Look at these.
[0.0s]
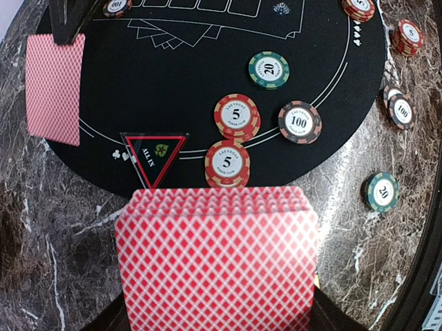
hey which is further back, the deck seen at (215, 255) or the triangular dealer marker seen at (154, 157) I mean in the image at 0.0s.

the triangular dealer marker

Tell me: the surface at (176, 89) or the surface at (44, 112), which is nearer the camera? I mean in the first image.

the surface at (44, 112)

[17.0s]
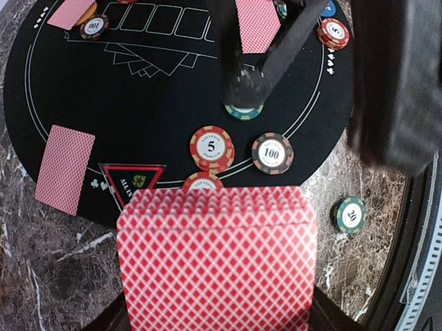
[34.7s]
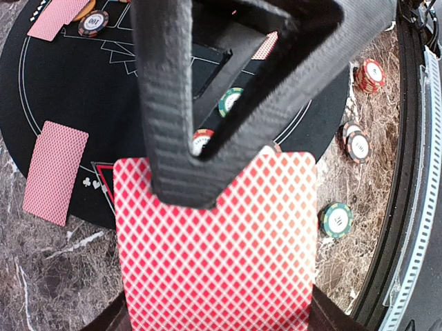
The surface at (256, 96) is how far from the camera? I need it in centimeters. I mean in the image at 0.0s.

about 22 centimetres

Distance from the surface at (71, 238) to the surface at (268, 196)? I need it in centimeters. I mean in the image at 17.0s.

about 24 centimetres

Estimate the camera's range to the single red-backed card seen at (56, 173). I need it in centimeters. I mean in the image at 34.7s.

about 21 centimetres

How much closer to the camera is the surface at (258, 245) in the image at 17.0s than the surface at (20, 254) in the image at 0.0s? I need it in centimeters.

17 centimetres

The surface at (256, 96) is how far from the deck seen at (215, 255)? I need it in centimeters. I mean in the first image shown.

about 18 centimetres

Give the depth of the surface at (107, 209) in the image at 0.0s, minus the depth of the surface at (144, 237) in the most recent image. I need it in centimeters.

16 centimetres

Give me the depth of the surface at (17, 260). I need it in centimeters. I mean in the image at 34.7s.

about 20 centimetres

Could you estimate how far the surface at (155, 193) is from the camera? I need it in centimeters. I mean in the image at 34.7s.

about 7 centimetres

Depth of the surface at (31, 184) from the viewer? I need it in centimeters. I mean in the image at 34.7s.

about 21 centimetres

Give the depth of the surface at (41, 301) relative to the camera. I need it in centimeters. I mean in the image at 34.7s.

about 20 centimetres

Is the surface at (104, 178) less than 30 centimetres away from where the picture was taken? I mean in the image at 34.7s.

yes

